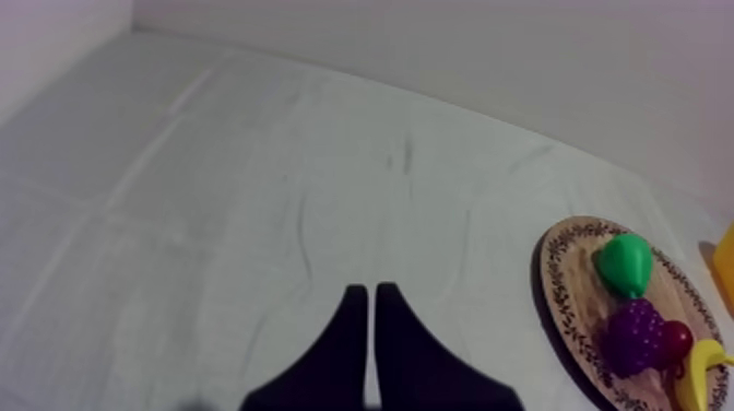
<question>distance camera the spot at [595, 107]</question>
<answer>Around 0.646 m.</answer>
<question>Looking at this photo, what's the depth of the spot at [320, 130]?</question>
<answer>I'd say 0.513 m.</answer>
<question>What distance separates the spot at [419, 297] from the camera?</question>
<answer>The depth is 0.362 m.</answer>
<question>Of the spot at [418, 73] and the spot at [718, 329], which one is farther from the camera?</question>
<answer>The spot at [418, 73] is further.</answer>
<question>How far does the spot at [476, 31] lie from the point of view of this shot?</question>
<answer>Roughly 0.600 m from the viewpoint.</answer>
